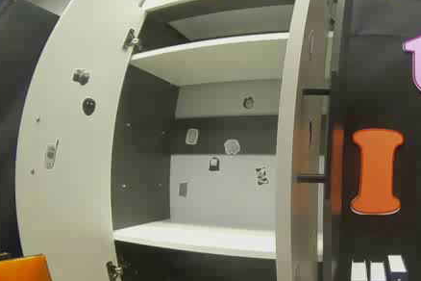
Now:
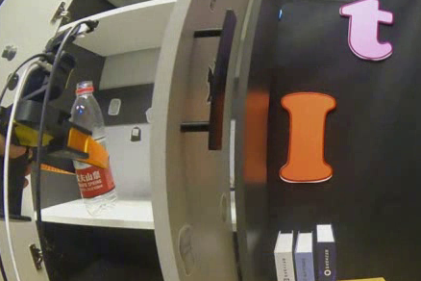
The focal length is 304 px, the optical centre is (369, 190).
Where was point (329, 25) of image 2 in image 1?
[393, 61]
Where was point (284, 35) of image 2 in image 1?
[353, 71]
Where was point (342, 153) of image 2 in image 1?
[409, 186]
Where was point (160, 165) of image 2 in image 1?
[282, 211]
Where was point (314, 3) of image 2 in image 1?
[377, 38]
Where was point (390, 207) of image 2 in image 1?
out of view
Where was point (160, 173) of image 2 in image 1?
[283, 219]
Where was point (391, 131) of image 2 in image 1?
out of view
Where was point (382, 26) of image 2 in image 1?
out of view
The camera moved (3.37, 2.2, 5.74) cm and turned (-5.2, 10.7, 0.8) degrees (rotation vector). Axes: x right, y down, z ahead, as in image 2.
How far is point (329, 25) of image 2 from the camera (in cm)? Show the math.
Match in image 1: (393, 61)
Lens distortion: too large to triangulate
Estimated depth ≈ 88.1 cm
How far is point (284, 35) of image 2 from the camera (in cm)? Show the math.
Match in image 1: (353, 71)
Lens distortion: too large to triangulate
Estimated depth ≈ 85.1 cm
